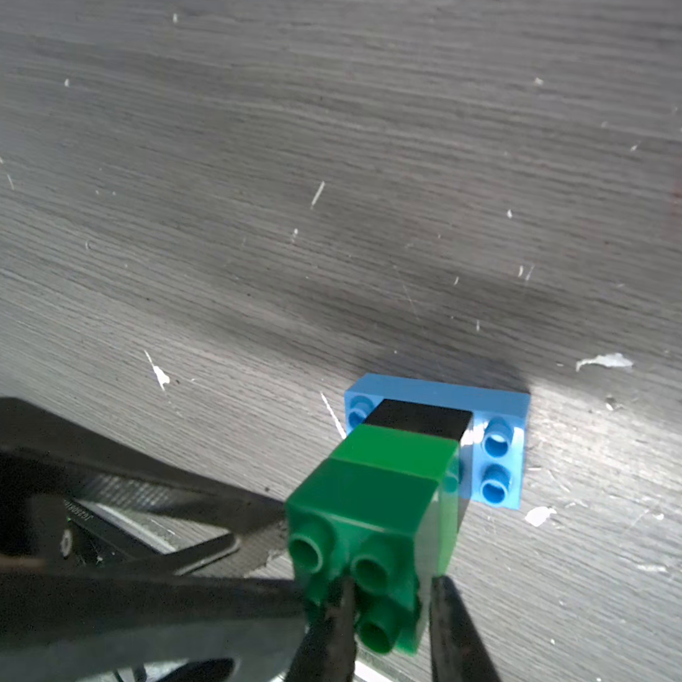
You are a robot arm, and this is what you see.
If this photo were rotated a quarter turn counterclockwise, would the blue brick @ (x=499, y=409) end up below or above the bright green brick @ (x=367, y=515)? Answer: above
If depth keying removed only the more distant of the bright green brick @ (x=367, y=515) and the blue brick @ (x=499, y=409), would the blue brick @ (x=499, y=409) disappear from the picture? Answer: yes
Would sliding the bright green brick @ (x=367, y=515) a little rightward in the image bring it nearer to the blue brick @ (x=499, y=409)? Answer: yes
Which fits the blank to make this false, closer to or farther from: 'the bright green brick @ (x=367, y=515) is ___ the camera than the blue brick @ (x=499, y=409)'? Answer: farther from
